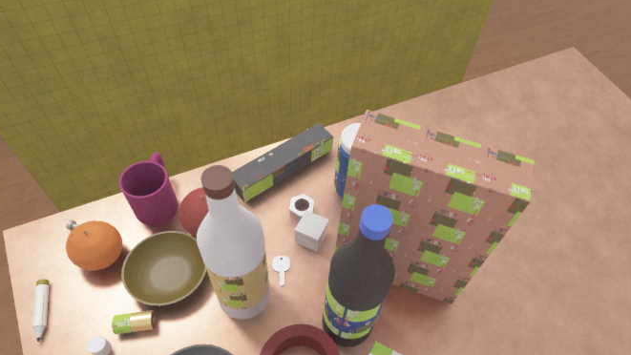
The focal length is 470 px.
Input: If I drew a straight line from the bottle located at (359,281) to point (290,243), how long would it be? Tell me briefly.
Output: About 0.273 m apart.
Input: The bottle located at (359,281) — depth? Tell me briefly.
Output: Estimated at 0.500 m.
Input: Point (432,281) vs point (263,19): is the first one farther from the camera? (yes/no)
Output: No.
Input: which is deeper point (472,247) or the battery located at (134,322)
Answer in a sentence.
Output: It would be the battery located at (134,322).
